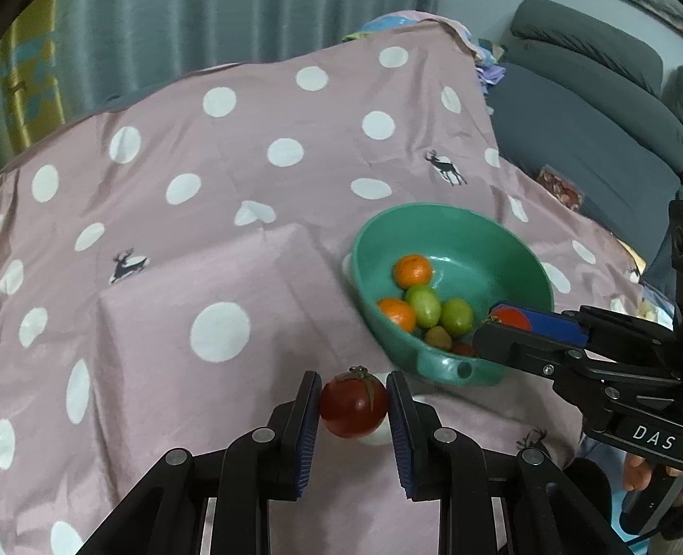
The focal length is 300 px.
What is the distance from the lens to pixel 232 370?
0.843ft

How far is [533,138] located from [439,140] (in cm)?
27.7

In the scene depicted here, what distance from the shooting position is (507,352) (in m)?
0.111

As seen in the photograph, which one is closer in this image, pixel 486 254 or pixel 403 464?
pixel 403 464

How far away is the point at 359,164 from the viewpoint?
0.528 m

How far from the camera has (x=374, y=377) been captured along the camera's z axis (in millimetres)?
110

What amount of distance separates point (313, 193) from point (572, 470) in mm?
513

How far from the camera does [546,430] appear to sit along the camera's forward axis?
0.687 ft

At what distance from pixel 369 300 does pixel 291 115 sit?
47.4 centimetres

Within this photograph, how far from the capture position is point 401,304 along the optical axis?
0.270 m

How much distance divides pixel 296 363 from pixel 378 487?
0.434ft

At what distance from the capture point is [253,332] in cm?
28.5

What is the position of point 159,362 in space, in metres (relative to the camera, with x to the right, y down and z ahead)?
(-0.189, 0.083, 0.253)

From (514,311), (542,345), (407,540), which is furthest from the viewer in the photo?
(407,540)

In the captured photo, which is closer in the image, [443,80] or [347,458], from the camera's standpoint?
[347,458]

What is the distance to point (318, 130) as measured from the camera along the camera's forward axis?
0.540 metres

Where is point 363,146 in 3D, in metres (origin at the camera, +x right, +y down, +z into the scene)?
(0.040, -0.263, 0.548)
